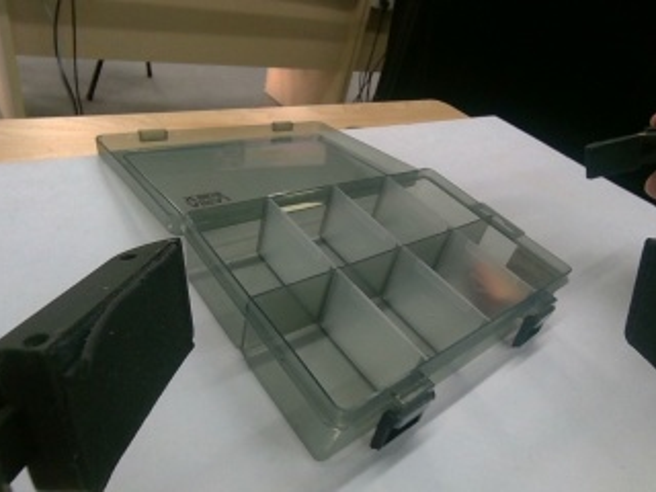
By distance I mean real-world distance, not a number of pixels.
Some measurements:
Give me the direct distance from pixel (93, 126) to pixel (425, 279).
=> 0.323 m
Can you estimate how far pixel (126, 126) is from pixel (540, 372)?
=> 0.389 m
Depth reading at pixel (304, 76)?
=> 2.042 m
How far into the scene is pixel (345, 189), counting from the camera?
=> 0.293 m
Note to self: check how much farther pixel (126, 126) is from the camera than pixel (425, 279).
=> 0.171 m
